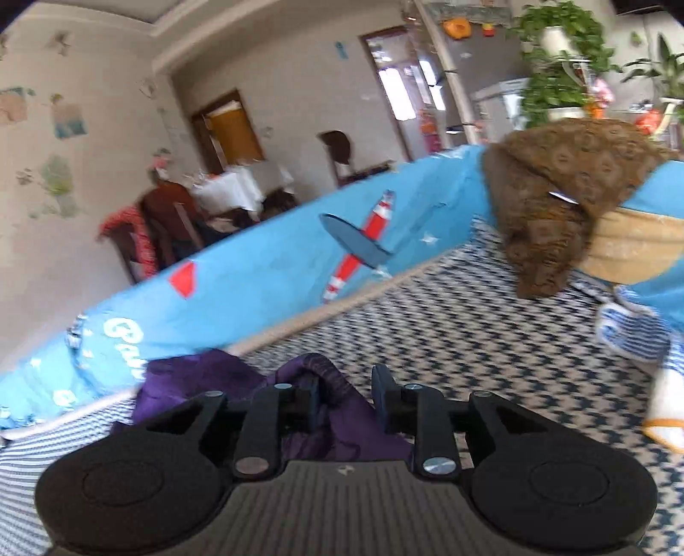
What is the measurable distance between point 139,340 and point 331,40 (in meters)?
4.159

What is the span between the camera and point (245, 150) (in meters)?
3.890

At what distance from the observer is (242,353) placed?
502 millimetres

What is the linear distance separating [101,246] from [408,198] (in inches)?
81.24

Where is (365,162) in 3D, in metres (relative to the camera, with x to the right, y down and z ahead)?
(0.258, -1.674, 3.726)

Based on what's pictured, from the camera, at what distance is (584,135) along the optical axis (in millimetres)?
229

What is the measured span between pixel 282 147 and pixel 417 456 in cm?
428.1

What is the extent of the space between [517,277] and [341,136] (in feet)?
7.980

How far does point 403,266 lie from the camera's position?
1.722 ft

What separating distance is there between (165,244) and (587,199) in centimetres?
178.6

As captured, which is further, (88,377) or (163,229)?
(163,229)

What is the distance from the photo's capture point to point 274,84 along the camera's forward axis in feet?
11.052

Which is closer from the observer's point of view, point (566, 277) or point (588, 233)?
point (588, 233)

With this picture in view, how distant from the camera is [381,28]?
9.577 ft

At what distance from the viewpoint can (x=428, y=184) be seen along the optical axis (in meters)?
0.506

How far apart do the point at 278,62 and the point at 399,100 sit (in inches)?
64.28

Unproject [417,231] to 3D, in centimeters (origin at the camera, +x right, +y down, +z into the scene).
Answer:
(12.3, -11.1, 51.8)

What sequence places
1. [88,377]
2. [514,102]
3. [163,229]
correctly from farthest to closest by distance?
[163,229] > [514,102] > [88,377]

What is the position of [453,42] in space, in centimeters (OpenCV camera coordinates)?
(65.6, -153.2, 138.1)

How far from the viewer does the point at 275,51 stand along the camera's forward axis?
3.129 meters

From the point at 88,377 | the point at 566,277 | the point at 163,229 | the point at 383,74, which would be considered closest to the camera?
the point at 566,277

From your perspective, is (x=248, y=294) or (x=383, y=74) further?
(x=383, y=74)

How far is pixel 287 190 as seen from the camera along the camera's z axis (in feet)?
8.626
